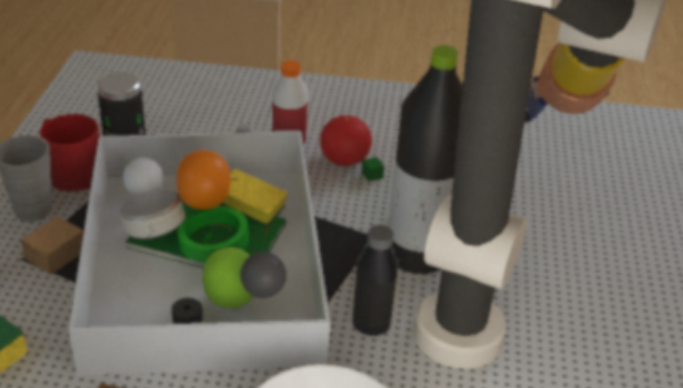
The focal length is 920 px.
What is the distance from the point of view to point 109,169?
4.513 ft

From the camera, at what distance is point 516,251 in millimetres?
1070

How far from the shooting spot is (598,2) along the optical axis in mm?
906

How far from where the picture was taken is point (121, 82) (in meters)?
1.359

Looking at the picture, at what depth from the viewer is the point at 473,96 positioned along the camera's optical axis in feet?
2.925

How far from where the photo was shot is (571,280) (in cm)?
126.4

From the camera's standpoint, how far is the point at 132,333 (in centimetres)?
104.2

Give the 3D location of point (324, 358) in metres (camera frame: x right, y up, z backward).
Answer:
(-0.021, -0.196, -1.103)

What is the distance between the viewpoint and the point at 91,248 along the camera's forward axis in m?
1.191

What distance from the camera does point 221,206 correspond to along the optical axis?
1279 mm
